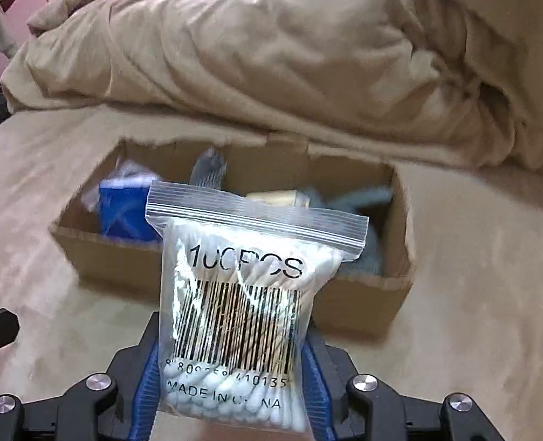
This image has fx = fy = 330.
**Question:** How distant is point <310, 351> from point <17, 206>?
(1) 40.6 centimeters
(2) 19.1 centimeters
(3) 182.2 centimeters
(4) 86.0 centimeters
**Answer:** (1) 40.6 centimeters

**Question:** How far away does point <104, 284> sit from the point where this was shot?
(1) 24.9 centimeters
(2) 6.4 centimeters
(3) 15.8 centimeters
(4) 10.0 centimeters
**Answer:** (1) 24.9 centimeters

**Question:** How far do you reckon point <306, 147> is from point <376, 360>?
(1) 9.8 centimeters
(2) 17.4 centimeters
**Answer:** (2) 17.4 centimeters

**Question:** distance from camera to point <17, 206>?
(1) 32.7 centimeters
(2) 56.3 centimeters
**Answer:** (1) 32.7 centimeters

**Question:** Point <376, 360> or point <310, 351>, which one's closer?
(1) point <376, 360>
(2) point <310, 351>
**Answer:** (2) point <310, 351>

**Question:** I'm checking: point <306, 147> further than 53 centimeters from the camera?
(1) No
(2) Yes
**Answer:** (1) No

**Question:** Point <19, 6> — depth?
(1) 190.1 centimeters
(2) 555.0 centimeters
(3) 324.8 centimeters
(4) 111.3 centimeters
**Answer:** (4) 111.3 centimeters

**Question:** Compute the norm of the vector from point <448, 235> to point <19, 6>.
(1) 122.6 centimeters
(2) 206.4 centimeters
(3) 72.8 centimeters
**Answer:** (2) 206.4 centimeters

